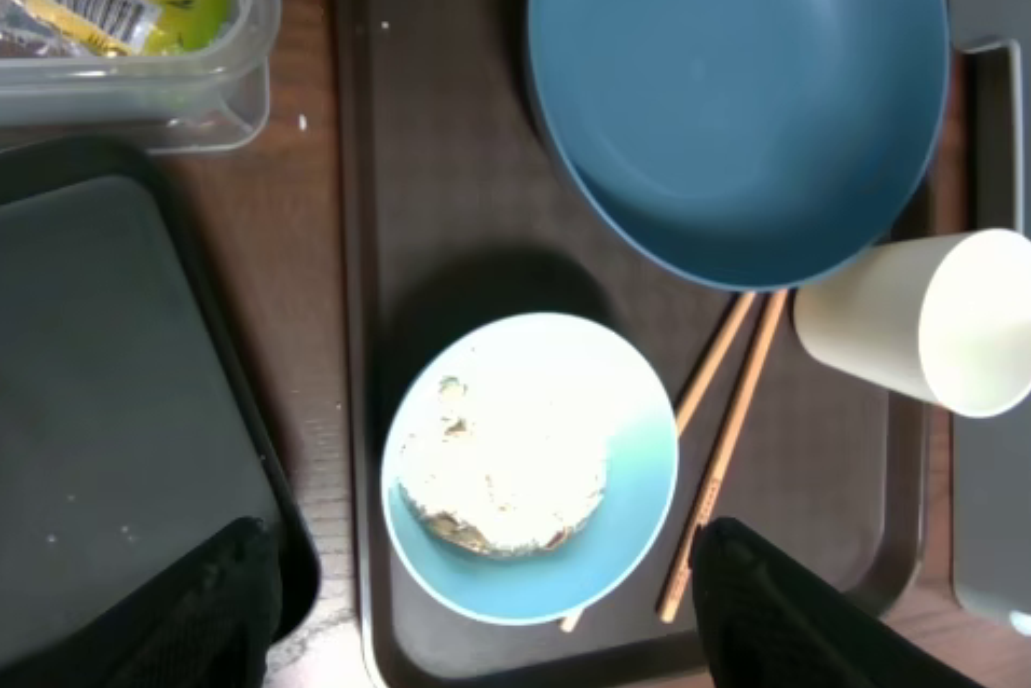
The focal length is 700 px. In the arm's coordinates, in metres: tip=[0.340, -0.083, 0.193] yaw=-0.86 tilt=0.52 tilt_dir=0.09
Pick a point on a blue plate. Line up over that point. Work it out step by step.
Blue plate: pixel (738, 35)
Spot straight below the gripper: (322, 369)
Gap right in the image: about 0.190 m
Gap up in the image: about 0.155 m
Image right, in the arm's axes = (cos(yaw), sin(yaw)) = (cos(-0.86), sin(-0.86)) = (0.652, -0.758)
Image up, in the arm's axes = (-sin(yaw), cos(yaw)) = (0.758, 0.652)
Move = gap right * image right + gap up * image up = 0.190 * (0.652, -0.758) + 0.155 * (0.758, 0.652) = (0.241, -0.043) m
New position = tip + move = (0.340, -0.083) + (0.241, -0.043) = (0.581, -0.126) m
Distance to move = sqrt(0.241^2 + (-0.043)^2) = 0.245 m
Lined up before the move (within 0.02 m)? 0.245 >= 0.02, so no
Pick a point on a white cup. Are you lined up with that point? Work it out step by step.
White cup: pixel (930, 318)
Spot straight below the gripper: (322, 369)
Gap right in the image: about 0.220 m
Gap up in the image: about 0.026 m
Image right, in the arm's axes = (cos(yaw), sin(yaw)) = (cos(-0.86), sin(-0.86)) = (0.652, -0.758)
Image up, in the arm's axes = (-sin(yaw), cos(yaw)) = (0.758, 0.652)
Move = gap right * image right + gap up * image up = 0.220 * (0.652, -0.758) + 0.026 * (0.758, 0.652) = (0.163, -0.150) m
New position = tip + move = (0.340, -0.083) + (0.163, -0.150) = (0.503, -0.233) m
Distance to move = sqrt(0.163^2 + (-0.150)^2) = 0.222 m
Lined up (within 0.02 m)? 0.222 >= 0.02, so no
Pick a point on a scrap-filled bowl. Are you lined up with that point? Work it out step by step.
Scrap-filled bowl: pixel (542, 384)
Spot straight below the gripper: (322, 369)
Gap right in the image: about 0.090 m
Gap up in the image: about -0.006 m
Image right, in the arm's axes = (cos(yaw), sin(yaw)) = (cos(-0.86), sin(-0.86)) = (0.652, -0.758)
Image up, in the arm's axes = (-sin(yaw), cos(yaw)) = (0.758, 0.652)
Move = gap right * image right + gap up * image up = 0.090 * (0.652, -0.758) + (-0.006) * (0.758, 0.652) = (0.054, -0.072) m
New position = tip + move = (0.340, -0.083) + (0.054, -0.072) = (0.394, -0.155) m
Distance to move = sqrt(0.054^2 + (-0.072)^2) = 0.090 m
Lined up (within 0.02 m)? 0.090 >= 0.02, so no
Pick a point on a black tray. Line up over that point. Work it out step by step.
Black tray: pixel (76, 188)
Spot straight below the gripper: (322, 369)
Gap right in the image: about -0.088 m
Gap up in the image: about 0.069 m
Image right, in the arm's axes = (cos(yaw), sin(yaw)) = (cos(-0.86), sin(-0.86)) = (0.652, -0.758)
Image up, in the arm's axes = (-sin(yaw), cos(yaw)) = (0.758, 0.652)
Move = gap right * image right + gap up * image up = -0.088 * (0.652, -0.758) + 0.069 * (0.758, 0.652) = (-0.005, 0.112) m
New position = tip + move = (0.340, -0.083) + (-0.005, 0.112) = (0.335, 0.029) m
Distance to move = sqrt((-0.005)^2 + 0.112^2) = 0.112 m
Lined up before the move (within 0.02 m)? 0.112 >= 0.02, so no
